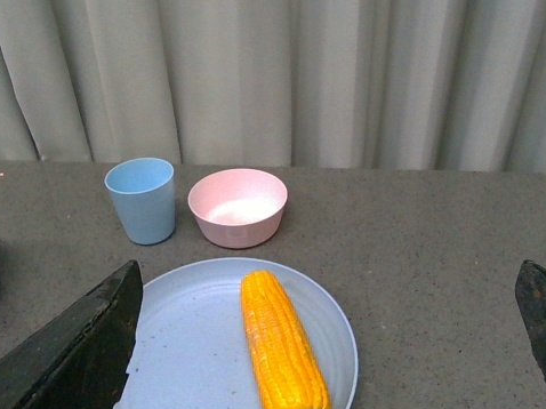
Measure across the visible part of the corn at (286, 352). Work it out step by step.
Physical size ≈ 4.9 cm
Edges: (253, 364), (310, 345)
Apparent size = √((310 − 253)² + (364 − 345)²) = 60 px
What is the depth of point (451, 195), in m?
0.627
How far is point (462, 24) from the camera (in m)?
0.609
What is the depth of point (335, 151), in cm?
69.5
